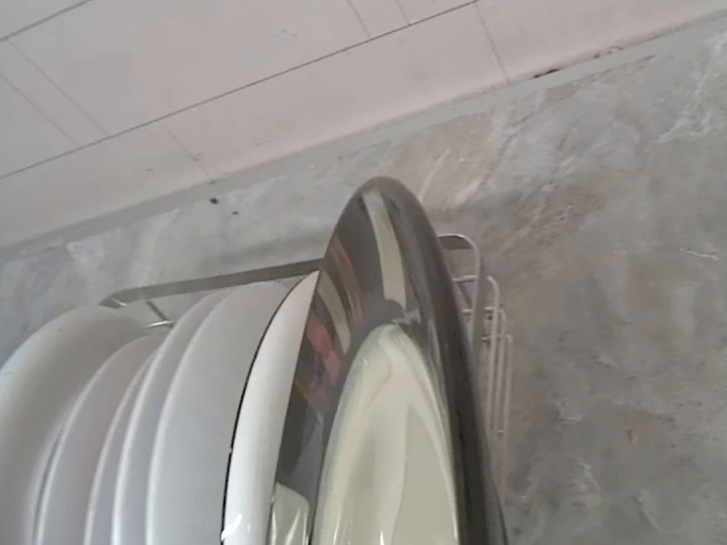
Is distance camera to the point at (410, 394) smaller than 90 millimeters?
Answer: No
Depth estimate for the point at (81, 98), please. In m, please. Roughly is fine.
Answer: 0.71 meters
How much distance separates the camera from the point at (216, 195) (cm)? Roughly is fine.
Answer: 75 centimeters
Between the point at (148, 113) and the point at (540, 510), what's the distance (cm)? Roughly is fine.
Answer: 50 centimeters
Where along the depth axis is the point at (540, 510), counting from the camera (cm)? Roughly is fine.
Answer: 43 centimeters
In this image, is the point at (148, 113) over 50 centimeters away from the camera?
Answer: Yes
